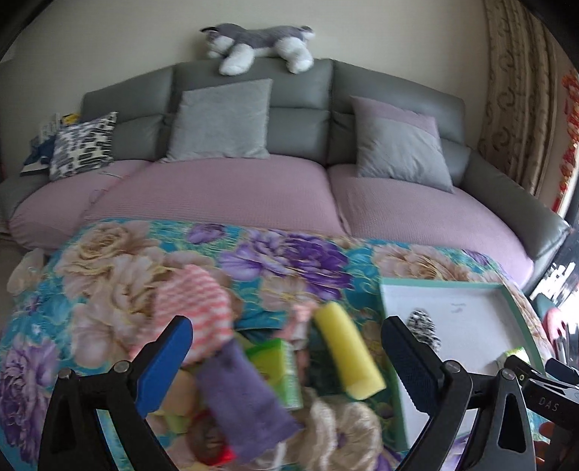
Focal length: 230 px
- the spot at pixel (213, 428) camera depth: 15.4 cm.
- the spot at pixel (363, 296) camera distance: 31.0 cm.
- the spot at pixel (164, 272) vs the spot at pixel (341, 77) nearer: The spot at pixel (164, 272).
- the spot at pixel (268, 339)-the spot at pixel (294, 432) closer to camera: The spot at pixel (294, 432).
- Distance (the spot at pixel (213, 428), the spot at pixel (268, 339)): 12.2 cm.
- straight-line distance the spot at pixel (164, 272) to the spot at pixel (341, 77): 107.2 cm.
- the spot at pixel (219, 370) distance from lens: 16.2 cm.
